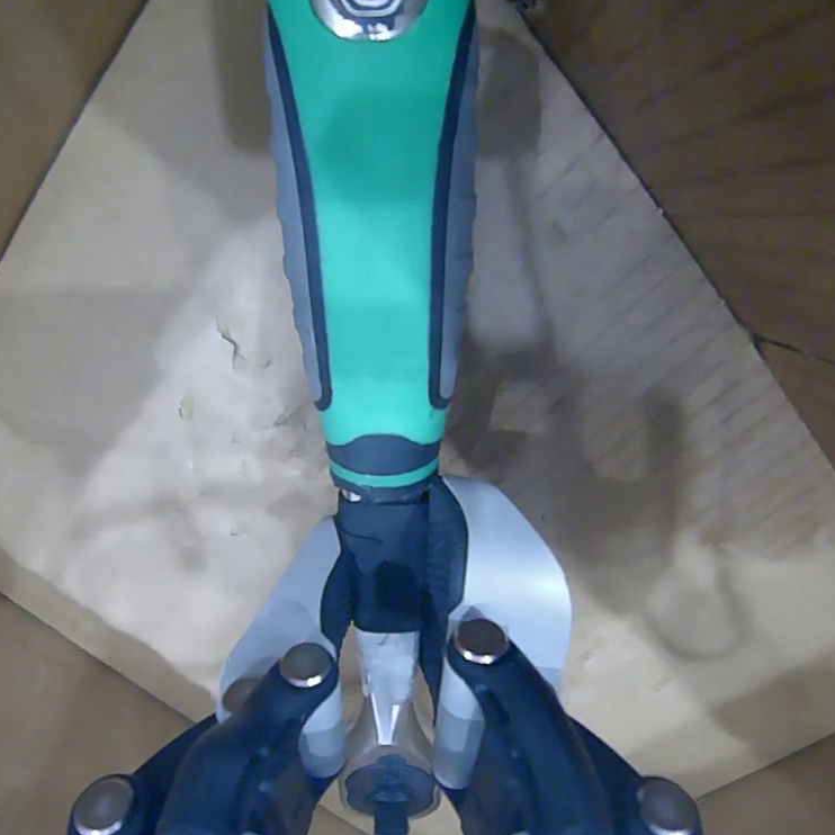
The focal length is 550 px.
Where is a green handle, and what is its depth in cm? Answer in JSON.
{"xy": [374, 125], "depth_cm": 6.5}
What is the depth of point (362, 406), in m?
0.09
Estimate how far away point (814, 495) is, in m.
0.15
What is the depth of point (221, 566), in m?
0.17
